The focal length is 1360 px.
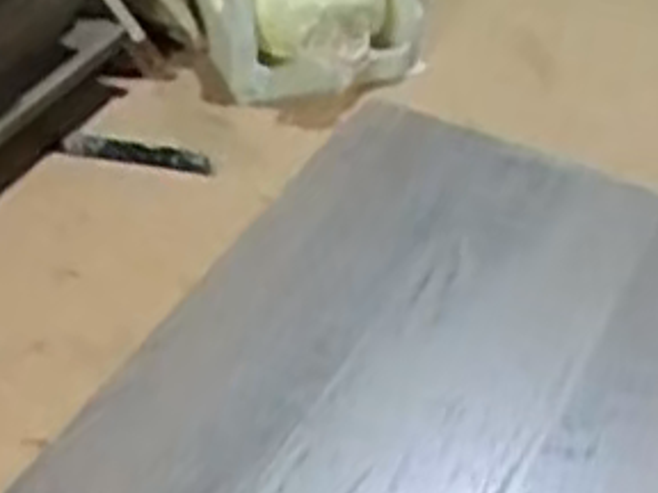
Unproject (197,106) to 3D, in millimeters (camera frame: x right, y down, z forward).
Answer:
(-68, -72, 696)

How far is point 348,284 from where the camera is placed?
0.59 meters

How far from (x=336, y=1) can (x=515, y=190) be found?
164mm

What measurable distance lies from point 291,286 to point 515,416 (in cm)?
12.2

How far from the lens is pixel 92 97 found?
683 mm

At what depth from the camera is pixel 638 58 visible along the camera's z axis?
3.074 ft

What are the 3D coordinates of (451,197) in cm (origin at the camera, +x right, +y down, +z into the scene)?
(5.6, -2.3, 62.5)

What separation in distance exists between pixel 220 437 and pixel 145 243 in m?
0.13

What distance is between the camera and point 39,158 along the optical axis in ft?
2.15

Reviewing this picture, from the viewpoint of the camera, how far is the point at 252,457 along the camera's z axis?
1.661 ft

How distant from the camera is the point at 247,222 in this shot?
0.64 metres

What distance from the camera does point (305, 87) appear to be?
2.295ft

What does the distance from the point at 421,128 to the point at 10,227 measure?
20.4cm

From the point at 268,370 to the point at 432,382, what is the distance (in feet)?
0.23

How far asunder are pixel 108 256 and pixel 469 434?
19.1 cm

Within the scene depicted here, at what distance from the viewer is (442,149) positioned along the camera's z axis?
0.66 metres

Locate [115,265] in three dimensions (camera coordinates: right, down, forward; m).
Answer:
(-0.096, 0.009, 0.603)

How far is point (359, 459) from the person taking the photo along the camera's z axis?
0.49 metres
